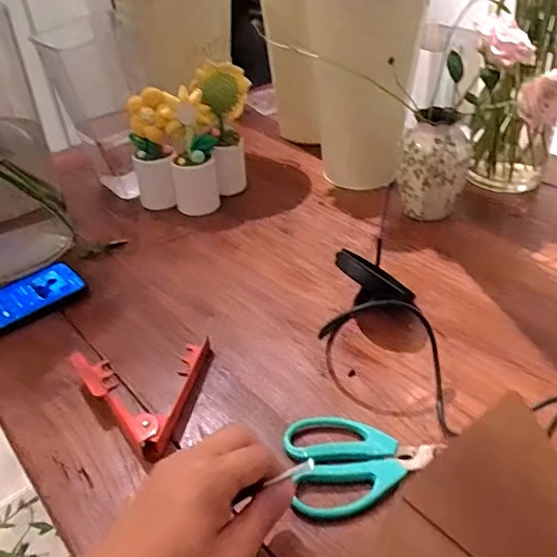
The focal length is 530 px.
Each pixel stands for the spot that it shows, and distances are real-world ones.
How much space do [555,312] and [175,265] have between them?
0.449m

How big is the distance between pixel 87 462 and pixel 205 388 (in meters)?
0.120

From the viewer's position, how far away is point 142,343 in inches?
22.40

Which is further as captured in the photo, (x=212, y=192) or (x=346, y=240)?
(x=212, y=192)

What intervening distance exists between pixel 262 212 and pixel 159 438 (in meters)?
0.453

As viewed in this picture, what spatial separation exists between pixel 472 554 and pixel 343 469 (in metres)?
0.128

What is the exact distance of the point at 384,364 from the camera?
1.749 feet

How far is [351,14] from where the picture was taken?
70.5 centimetres

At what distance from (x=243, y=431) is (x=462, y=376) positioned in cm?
25.1

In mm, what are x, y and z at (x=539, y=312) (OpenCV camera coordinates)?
(285, 37, 583)

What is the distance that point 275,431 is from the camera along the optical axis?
1.583ft

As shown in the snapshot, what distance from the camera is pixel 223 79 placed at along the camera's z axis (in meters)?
0.761

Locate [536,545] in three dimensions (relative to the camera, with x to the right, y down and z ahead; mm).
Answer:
(148, 153, 306)

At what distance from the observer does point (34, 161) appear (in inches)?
26.82

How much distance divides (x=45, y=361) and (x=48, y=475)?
0.132m

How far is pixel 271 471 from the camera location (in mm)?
350

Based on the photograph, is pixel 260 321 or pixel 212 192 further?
pixel 212 192

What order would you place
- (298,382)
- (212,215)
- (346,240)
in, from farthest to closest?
1. (212,215)
2. (346,240)
3. (298,382)

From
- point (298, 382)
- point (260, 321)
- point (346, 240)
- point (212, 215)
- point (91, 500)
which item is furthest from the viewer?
point (212, 215)

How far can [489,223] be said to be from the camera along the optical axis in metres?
0.838

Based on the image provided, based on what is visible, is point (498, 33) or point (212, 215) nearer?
point (498, 33)

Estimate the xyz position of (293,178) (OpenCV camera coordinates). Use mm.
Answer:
(24, -162, 864)

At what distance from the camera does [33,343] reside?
572 millimetres
